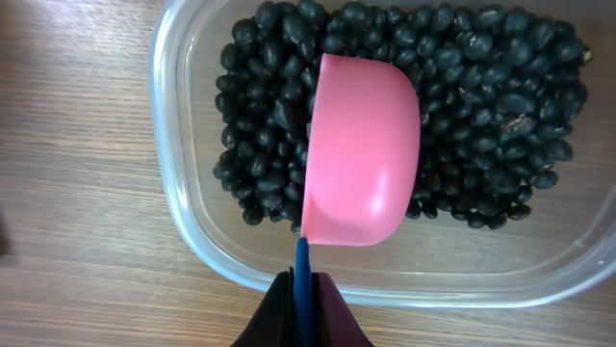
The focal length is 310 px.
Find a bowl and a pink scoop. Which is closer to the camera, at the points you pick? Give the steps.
Bowl: at (444, 265), depth ≈ 20.2 cm
Pink scoop: at (367, 125), depth ≈ 10.3 cm
Comparison: 10.3 < 20.2
Closer to the camera: pink scoop
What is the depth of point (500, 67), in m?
0.11
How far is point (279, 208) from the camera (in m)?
0.14
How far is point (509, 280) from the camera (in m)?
0.20
